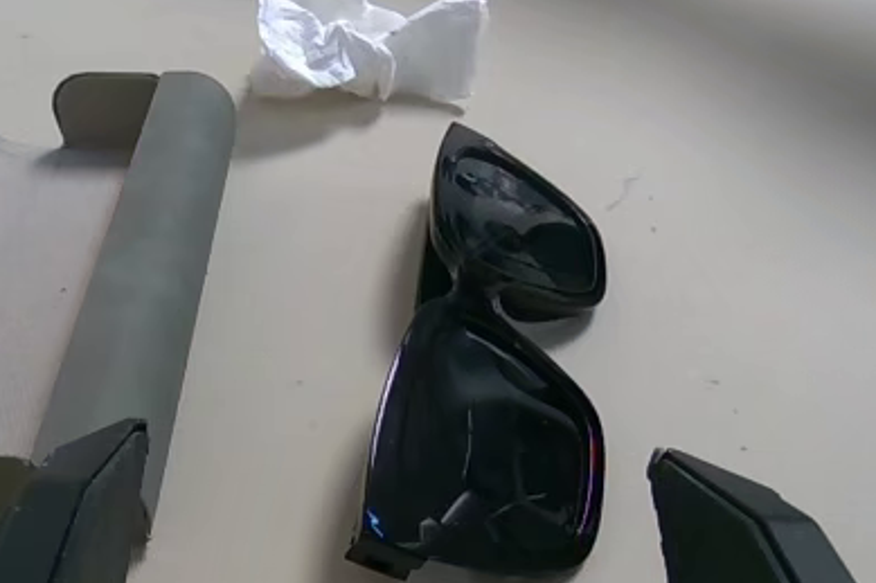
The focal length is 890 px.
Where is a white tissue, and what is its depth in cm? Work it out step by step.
Position in the image: (329, 39)
Opposite edges: (259, 0), (485, 24)
Size in pixels = √((485 − 259)² + (24 − 0)²) = 227 px
Real size ≈ 7.5 cm
Depth = focal length × real size / size in pixels = 890 × 7.5 / 227 = 29.4 cm
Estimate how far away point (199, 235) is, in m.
0.240
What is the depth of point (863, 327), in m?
0.232
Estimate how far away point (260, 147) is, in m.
0.294
